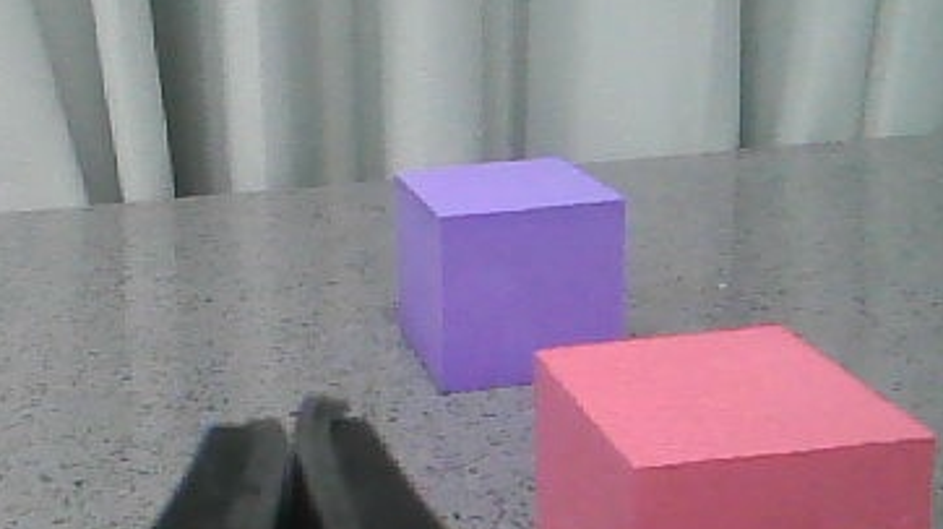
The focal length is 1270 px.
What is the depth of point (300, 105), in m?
0.68
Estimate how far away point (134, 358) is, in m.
0.46
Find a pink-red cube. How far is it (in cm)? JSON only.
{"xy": [730, 488], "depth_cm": 23.9}
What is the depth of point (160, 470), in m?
0.37
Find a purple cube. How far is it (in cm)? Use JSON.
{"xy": [509, 246], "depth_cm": 40.0}
